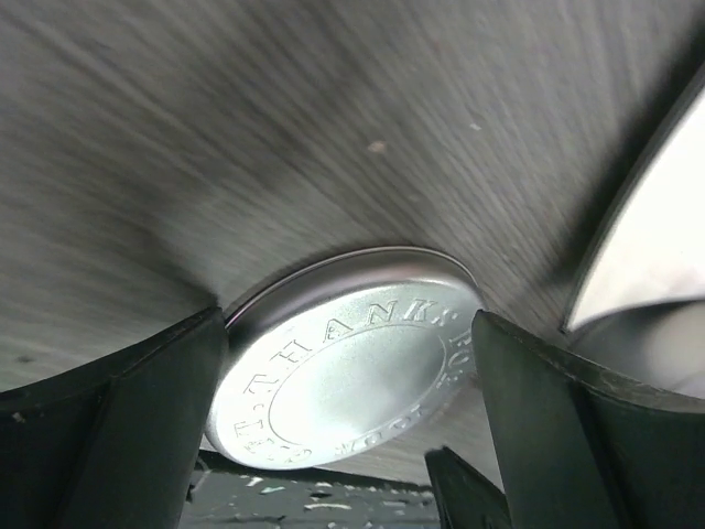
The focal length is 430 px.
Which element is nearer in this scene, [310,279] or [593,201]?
[310,279]

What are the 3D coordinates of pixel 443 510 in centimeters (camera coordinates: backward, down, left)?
(-20.6, 11.7, -4.4)

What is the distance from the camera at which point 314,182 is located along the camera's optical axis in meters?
0.128

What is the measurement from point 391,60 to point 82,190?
0.277 feet

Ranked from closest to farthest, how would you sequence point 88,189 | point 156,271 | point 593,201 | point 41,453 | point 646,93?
point 41,453 < point 88,189 < point 156,271 < point 646,93 < point 593,201

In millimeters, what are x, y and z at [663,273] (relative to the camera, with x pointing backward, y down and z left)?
(-222, 4, -161)

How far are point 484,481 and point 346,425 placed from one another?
0.068 meters

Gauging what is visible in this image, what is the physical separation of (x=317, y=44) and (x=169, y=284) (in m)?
0.082

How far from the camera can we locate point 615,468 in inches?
2.64

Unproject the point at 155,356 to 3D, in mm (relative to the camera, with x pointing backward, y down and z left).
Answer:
(-97, 20, 44)

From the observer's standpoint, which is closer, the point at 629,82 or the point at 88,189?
the point at 88,189

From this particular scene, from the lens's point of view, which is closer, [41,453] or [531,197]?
[41,453]

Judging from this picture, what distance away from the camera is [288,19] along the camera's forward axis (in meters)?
0.097

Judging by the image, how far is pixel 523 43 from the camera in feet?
0.403

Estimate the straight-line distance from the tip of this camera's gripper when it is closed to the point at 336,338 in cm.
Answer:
1.3

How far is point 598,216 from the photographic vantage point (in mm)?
194

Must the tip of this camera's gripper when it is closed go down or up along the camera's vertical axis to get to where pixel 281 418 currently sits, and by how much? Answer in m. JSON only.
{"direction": "down", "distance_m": 0.045}

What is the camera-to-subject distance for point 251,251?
136 mm

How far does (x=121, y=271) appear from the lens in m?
0.123

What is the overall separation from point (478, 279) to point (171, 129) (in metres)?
0.137

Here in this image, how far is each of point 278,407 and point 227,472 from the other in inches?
3.09

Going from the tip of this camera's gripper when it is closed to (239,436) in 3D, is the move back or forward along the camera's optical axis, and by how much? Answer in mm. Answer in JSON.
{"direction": "forward", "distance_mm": 25}

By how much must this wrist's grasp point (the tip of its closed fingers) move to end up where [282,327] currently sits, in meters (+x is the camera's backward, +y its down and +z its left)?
(0.004, 0.004, 0.021)

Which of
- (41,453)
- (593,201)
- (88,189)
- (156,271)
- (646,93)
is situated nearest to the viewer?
(41,453)

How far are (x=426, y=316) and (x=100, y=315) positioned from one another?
0.113 meters

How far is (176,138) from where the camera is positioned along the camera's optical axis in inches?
4.13

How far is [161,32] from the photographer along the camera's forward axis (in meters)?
0.090
